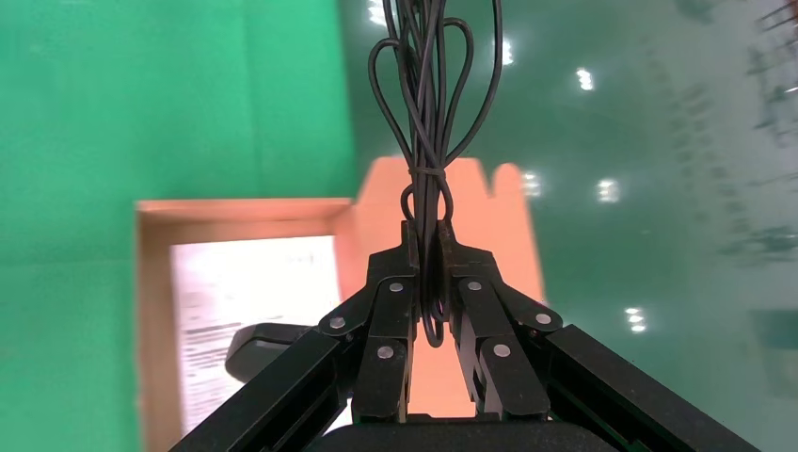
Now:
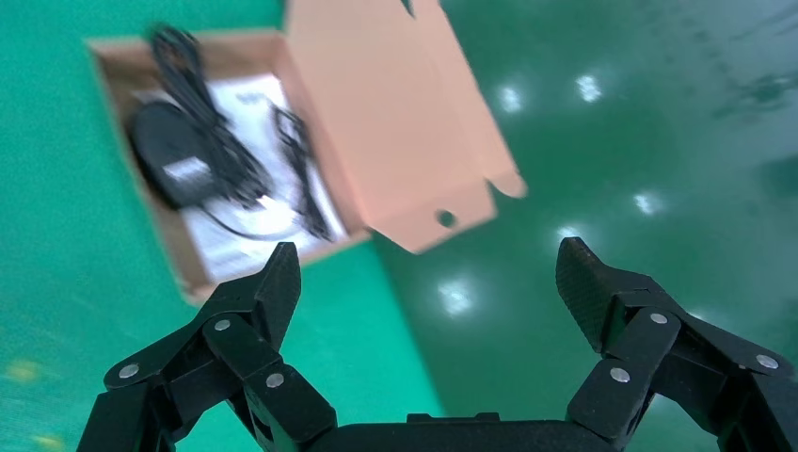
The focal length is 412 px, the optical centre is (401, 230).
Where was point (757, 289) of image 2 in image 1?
out of view
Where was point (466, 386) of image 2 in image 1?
out of view
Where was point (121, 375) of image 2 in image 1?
on the gripper
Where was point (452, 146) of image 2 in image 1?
hidden
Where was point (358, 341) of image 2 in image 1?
out of view
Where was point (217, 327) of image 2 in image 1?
on the gripper
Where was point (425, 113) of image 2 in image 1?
hidden
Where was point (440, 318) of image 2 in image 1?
out of view
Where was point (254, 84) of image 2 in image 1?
[306, 243]
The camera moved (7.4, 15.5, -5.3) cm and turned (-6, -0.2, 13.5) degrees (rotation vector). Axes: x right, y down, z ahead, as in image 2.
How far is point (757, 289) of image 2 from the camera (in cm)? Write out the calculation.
Match in image 1: out of view, so can't triangulate
Estimated depth ≈ 96.4 cm
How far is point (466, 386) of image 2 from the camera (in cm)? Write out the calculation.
Match in image 1: out of view, so can't triangulate
Estimated depth ≈ 50.3 cm
